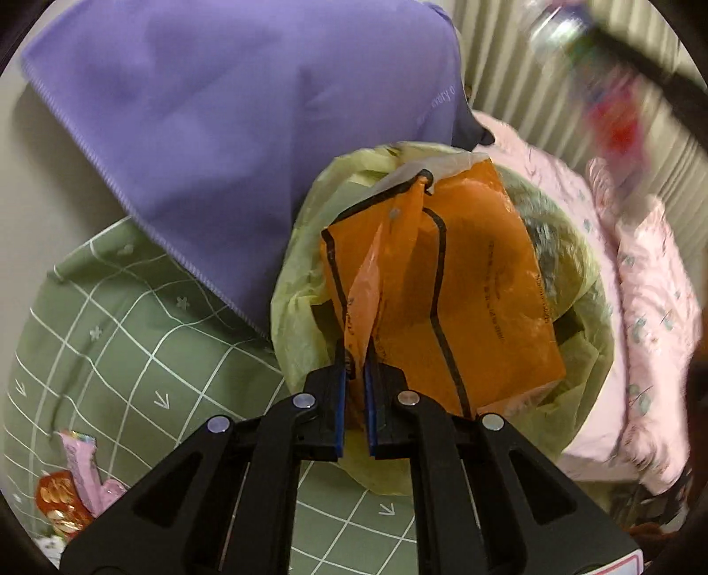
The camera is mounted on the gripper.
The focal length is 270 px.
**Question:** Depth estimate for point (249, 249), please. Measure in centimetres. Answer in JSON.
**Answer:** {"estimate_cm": 18.3}

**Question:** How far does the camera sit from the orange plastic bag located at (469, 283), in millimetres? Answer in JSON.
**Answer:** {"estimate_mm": 121}

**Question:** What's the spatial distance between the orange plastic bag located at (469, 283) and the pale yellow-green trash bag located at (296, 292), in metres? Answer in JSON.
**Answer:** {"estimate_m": 0.082}

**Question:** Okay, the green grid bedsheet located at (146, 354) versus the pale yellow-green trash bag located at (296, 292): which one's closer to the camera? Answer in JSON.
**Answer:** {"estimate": "pale yellow-green trash bag"}

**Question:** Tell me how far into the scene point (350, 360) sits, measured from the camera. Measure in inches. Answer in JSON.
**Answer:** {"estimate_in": 4.0}

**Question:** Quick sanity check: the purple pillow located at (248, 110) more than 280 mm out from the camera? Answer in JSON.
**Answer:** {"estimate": false}

